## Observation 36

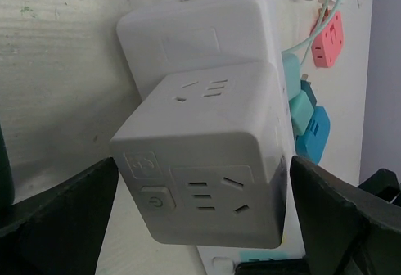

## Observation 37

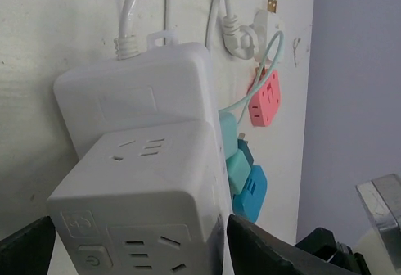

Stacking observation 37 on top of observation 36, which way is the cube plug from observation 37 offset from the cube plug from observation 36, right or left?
left
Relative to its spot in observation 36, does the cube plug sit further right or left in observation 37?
left
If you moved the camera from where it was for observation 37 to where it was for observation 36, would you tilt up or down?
down
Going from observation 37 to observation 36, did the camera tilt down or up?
down
